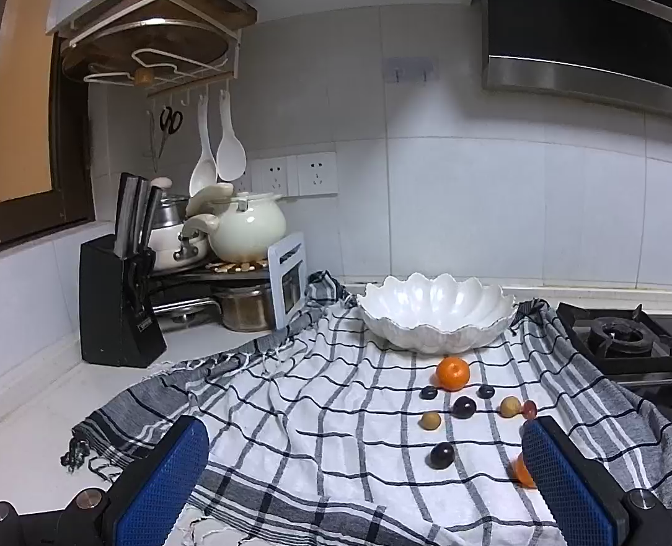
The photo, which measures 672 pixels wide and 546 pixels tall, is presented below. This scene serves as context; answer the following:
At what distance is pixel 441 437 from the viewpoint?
38.6 cm

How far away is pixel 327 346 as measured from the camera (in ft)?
2.095

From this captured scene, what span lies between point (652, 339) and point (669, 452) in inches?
9.96

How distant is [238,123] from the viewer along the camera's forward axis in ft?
2.613

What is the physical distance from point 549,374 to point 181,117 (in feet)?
2.704

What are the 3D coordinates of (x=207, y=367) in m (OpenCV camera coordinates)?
(-0.211, 0.149, 0.582)

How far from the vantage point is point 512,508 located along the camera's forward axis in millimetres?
267

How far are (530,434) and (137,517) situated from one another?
0.367 feet

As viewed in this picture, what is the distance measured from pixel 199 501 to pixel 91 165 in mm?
766

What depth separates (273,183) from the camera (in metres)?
0.812

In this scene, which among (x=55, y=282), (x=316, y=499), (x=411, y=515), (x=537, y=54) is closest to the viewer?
(x=411, y=515)

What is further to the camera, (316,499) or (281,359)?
(281,359)

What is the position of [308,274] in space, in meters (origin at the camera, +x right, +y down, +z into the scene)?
(-0.062, 0.004, 0.857)

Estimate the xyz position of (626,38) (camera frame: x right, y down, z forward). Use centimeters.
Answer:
(51.3, -45.4, 44.6)

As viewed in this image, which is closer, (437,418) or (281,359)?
(437,418)

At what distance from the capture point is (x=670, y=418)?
330 millimetres

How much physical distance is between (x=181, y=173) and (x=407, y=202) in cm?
48.5

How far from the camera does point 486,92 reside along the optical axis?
0.666 metres

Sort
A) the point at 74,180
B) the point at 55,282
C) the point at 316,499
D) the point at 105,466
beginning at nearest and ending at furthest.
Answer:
the point at 316,499 < the point at 105,466 < the point at 55,282 < the point at 74,180

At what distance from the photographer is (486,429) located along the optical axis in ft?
1.272

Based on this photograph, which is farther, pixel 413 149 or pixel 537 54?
pixel 413 149

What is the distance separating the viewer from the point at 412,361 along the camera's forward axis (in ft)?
1.850

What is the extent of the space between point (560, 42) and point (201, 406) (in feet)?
2.687
